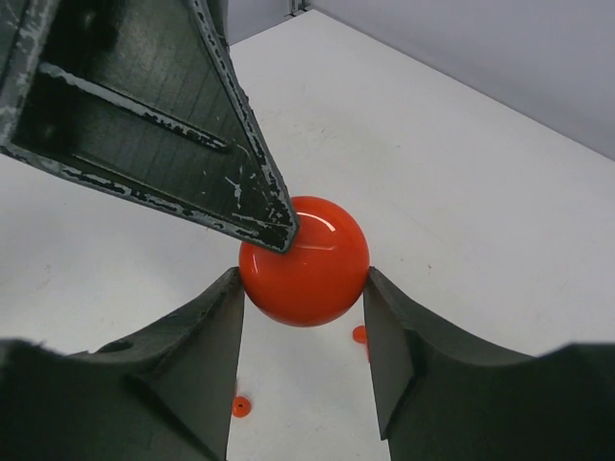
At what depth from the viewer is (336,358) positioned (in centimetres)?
32.5

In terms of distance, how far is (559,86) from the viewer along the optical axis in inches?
19.01

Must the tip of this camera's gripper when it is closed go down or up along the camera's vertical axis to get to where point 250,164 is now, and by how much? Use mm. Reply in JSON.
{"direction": "up", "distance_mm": 38}

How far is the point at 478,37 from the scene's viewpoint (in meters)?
0.524

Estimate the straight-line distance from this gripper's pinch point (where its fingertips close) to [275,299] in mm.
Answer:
19

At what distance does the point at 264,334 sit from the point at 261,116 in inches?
12.11

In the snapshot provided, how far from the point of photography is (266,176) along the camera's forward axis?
11.3 centimetres

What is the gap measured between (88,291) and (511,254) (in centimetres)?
42.7

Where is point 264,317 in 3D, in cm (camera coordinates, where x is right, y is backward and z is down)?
(-4.1, -34.7, 7.8)

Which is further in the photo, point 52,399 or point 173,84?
point 173,84

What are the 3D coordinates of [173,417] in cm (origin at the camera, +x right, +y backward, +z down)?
(-2.4, -6.6, 3.3)

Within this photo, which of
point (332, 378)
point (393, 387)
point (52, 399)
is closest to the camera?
point (52, 399)

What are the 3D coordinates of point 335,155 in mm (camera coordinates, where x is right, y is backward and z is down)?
(34, -469, -98)

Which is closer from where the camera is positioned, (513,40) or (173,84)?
(173,84)

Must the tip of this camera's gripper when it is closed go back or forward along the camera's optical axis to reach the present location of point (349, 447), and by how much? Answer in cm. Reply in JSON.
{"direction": "forward", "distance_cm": 13.7}

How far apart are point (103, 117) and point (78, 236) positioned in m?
0.362

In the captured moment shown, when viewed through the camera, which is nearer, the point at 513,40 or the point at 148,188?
the point at 148,188

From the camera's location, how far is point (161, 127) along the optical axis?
0.337 feet

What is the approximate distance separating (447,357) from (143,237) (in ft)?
1.280

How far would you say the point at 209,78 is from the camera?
0.338 feet

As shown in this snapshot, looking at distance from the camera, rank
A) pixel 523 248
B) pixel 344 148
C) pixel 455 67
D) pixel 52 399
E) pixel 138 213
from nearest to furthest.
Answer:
pixel 52 399 → pixel 523 248 → pixel 138 213 → pixel 344 148 → pixel 455 67

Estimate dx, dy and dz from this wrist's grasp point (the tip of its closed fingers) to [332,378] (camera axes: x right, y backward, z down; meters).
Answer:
(0.022, -0.165, 0.105)

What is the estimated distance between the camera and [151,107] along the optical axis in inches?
3.97

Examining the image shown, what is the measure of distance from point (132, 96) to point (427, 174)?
39.9cm

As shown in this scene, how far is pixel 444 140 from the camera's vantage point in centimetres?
48.3

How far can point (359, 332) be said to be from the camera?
1.095 ft

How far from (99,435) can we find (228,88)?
3.45 inches
